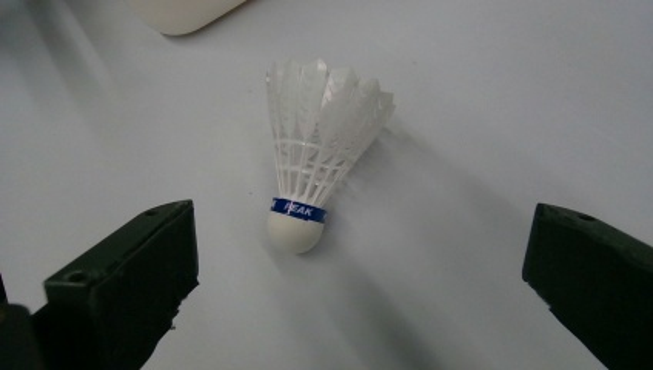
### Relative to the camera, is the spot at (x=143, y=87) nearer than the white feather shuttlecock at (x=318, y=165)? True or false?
false

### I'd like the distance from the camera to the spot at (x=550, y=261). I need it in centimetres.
around 8.0 cm

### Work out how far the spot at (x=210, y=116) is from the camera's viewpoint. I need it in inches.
around 8.2 in

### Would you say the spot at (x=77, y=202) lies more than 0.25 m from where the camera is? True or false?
false

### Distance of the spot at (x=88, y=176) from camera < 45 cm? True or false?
true

